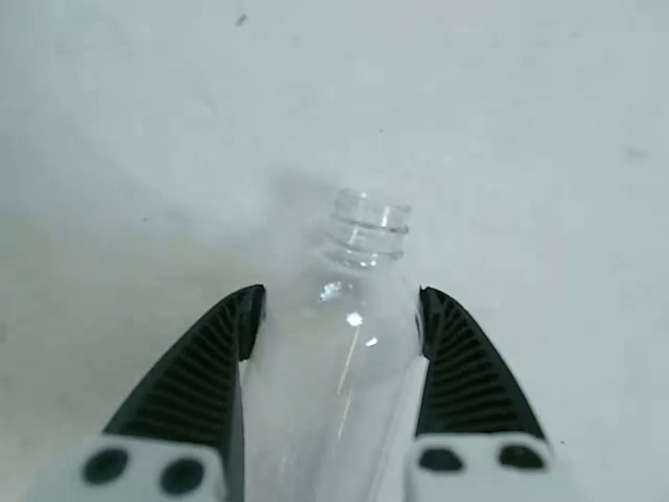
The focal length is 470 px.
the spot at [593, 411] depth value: 162 mm
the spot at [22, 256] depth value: 123 mm
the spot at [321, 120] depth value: 130 mm
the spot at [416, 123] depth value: 134 mm
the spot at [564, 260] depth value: 150 mm
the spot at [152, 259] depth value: 129 mm
